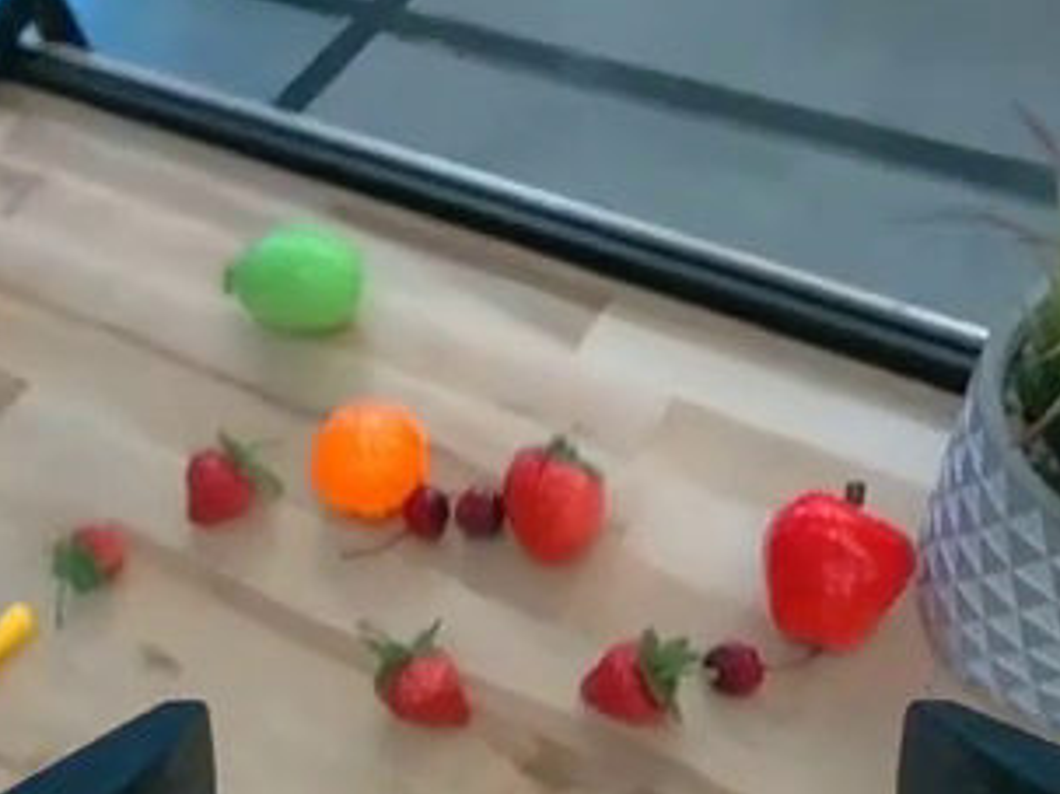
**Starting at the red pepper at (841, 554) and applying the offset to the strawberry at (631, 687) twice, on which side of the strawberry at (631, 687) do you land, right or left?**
Left

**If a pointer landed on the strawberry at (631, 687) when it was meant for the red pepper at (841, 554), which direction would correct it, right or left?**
Right

